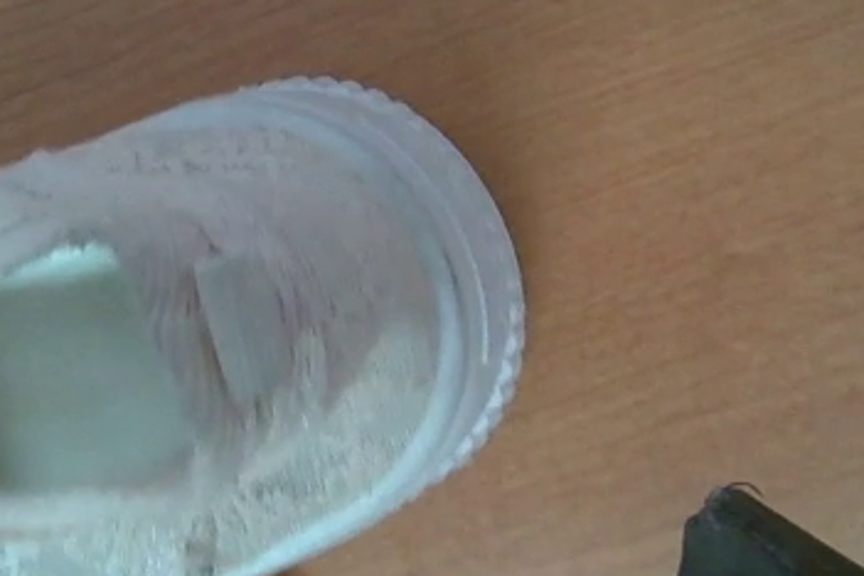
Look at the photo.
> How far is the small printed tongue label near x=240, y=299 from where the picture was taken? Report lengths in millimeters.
114 mm from the camera.
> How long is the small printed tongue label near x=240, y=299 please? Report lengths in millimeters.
Somewhere around 17 mm.
